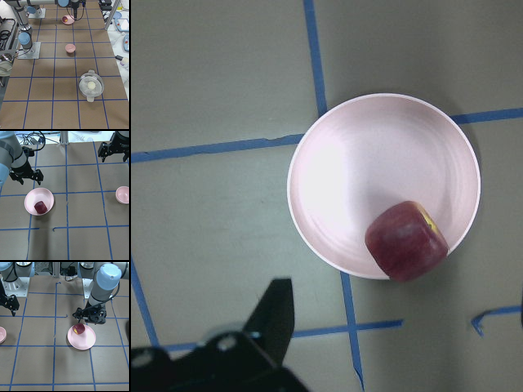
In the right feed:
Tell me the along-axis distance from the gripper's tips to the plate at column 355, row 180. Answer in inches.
Depth-wise, along the approach, the plate at column 355, row 180 lies in front of the fingers by 10 in.
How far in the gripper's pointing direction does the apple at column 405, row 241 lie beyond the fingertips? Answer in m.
For the fingertips to be even with the apple at column 405, row 241, the arm must advance 0.19 m.
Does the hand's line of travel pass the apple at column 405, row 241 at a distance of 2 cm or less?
No.
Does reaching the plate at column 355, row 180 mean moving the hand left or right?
To bring the tool in line with the plate at column 355, row 180, nudge it left.
